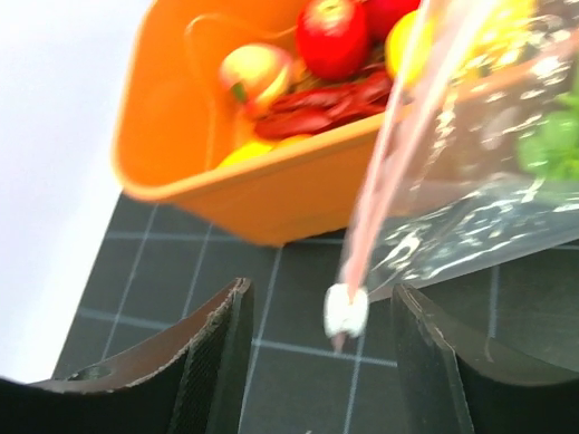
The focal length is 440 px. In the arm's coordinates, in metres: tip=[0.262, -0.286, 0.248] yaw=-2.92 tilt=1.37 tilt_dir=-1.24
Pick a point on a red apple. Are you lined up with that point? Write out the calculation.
Red apple: at (333, 29)
Spot straight below the gripper: (464, 386)
Error right in the picture ≈ -0.059 m
Error up in the picture ≈ 0.322 m
Picture right, in the arm's axes = (cos(yaw), sin(yaw)) = (cos(-2.92), sin(-2.92)) = (-0.976, -0.220)
Picture up, in the arm's axes = (-sin(yaw), cos(yaw)) = (0.220, -0.976)
Move = error right × picture right + error up × picture up = -0.059 × (-0.976, -0.220) + 0.322 × (0.220, -0.976) = (0.128, -0.301) m
Goal = tip + move = (0.262, -0.286) + (0.128, -0.301) = (0.390, -0.587) m
Distance to move = √(0.128² + (-0.301)²) = 0.327 m
Lined up (within 0.02 m)? 0.327 ≥ 0.02, so no
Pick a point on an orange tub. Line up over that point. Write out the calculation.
Orange tub: at (292, 193)
Spot straight below the gripper: (464, 386)
Error right in the picture ≈ -0.086 m
Error up in the picture ≈ 0.132 m
Picture right, in the arm's axes = (cos(yaw), sin(yaw)) = (cos(-2.92), sin(-2.92)) = (-0.976, -0.220)
Picture up, in the arm's axes = (-sin(yaw), cos(yaw)) = (0.220, -0.976)
Move = error right × picture right + error up × picture up = -0.086 × (-0.976, -0.220) + 0.132 × (0.220, -0.976) = (0.113, -0.110) m
Goal = tip + move = (0.262, -0.286) + (0.113, -0.110) = (0.375, -0.396) m
Distance to move = √(0.113² + (-0.110)²) = 0.158 m
Already lined up (within 0.02 m)? 0.158 ≥ 0.02, so no
